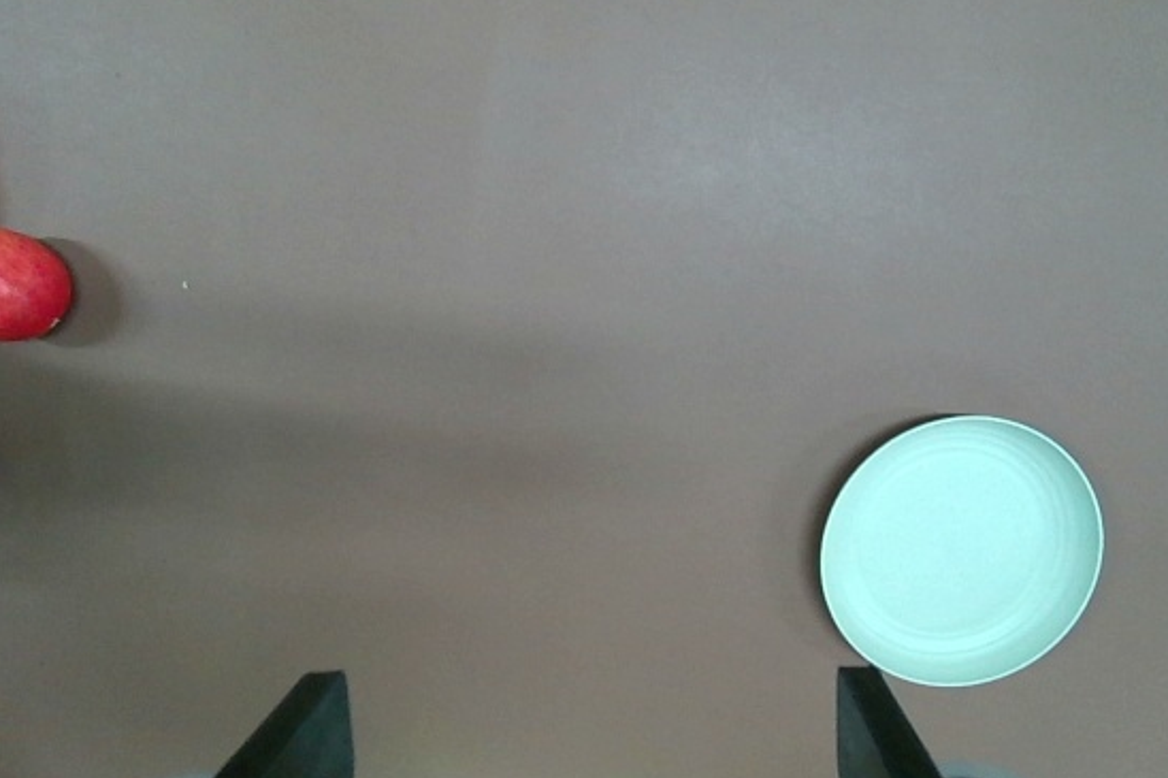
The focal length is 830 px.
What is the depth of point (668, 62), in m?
0.591
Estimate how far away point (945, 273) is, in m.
0.625
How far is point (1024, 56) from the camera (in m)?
0.596
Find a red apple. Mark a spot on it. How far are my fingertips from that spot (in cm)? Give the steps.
Where the fingertips would meet: at (594, 683), depth ≈ 16.4 cm
Red apple: at (15, 282), depth ≈ 55.4 cm
Forward = object depth − fingertip depth = 55.4 − 16.4 = 39.0 cm
Right of the fingertips ≈ -41.9 cm
Down from the fingertips ≈ -12.8 cm
Distance = √(forward² + right² + down²) = √(39.0² + (-41.9)² + (-12.8)²) = 58.7 cm
